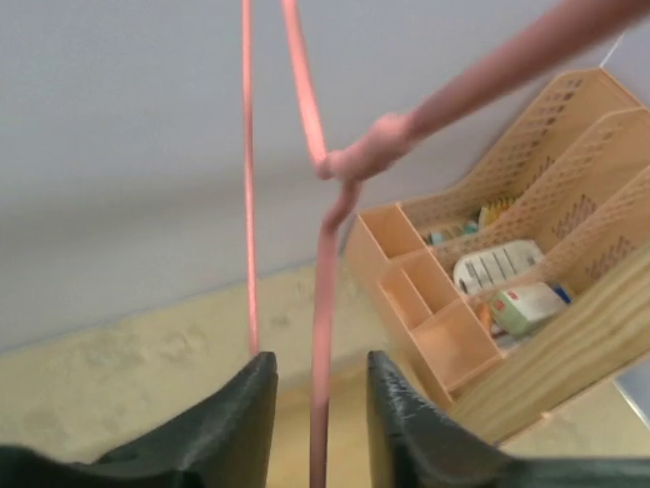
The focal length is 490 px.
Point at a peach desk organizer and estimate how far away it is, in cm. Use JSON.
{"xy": [596, 172], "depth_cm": 63.8}
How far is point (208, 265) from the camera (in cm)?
57.5
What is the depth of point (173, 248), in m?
0.521
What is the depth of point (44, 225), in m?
0.420
